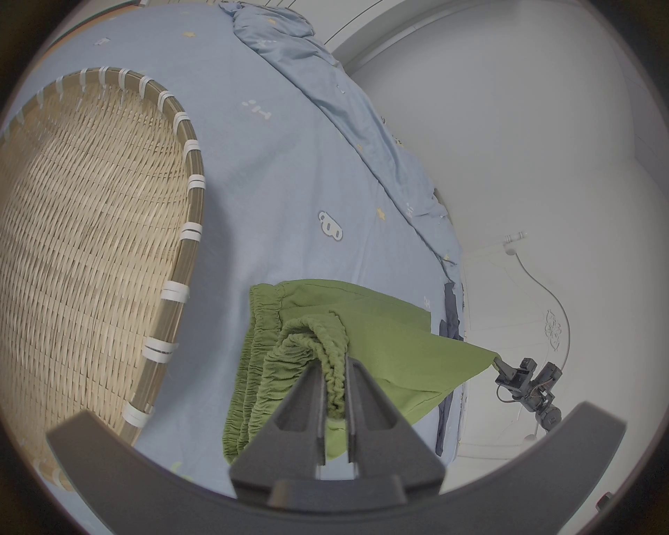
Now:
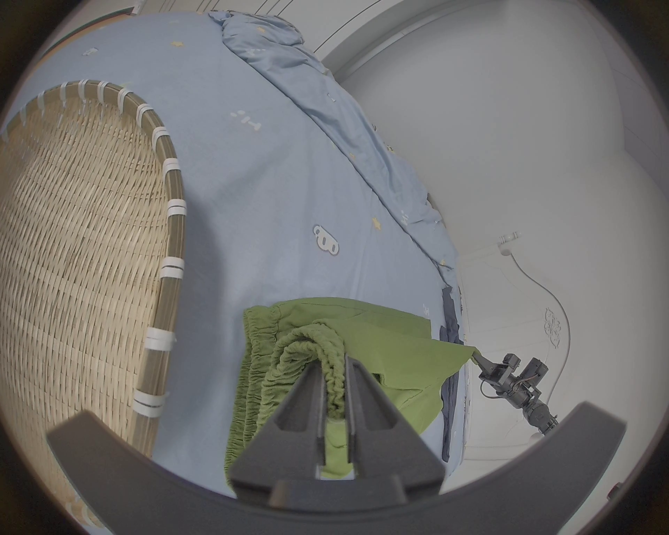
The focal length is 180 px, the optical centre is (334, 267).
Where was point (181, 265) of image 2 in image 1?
[200, 230]
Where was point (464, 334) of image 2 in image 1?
[464, 331]
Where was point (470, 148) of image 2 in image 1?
[479, 145]
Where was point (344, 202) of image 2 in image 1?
[350, 191]
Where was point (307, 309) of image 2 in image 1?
[310, 289]
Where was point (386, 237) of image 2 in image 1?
[390, 227]
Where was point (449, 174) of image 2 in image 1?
[457, 170]
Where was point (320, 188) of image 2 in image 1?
[327, 177]
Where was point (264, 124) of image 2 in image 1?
[274, 113]
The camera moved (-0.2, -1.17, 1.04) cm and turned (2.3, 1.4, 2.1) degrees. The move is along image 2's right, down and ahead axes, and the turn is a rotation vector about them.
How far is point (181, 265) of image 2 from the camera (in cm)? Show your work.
Same point in image 1: (200, 230)
Lens distortion: too large to triangulate
Depth by eye ≈ 6.1 cm
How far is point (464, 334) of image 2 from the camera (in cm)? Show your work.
Same point in image 1: (464, 331)
Lens distortion: too large to triangulate
Depth by eye ≈ 92.5 cm
